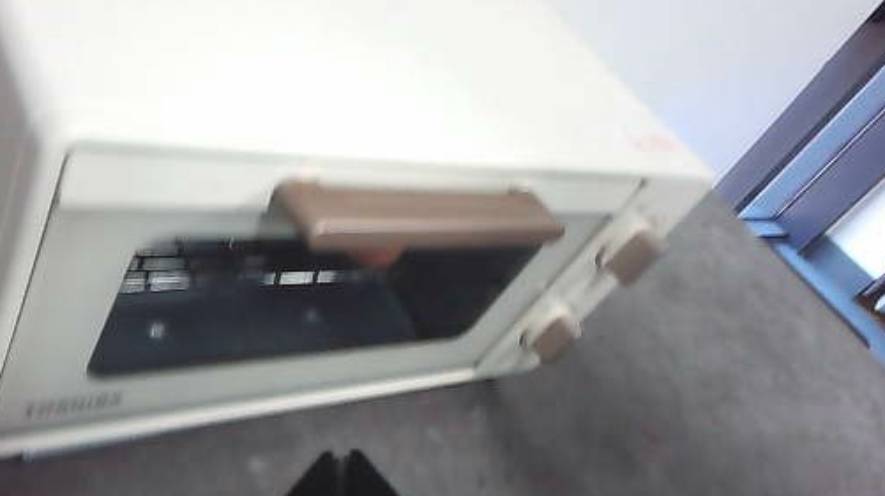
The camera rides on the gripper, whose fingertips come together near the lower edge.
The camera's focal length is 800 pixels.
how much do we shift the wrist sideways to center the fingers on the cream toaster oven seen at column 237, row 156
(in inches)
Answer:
Looks like 1.4 inches to the left.
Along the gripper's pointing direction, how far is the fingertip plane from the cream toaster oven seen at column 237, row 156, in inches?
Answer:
About 6.0 inches, forward only.
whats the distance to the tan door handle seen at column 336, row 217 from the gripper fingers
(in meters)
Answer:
Looks like 0.158 meters.
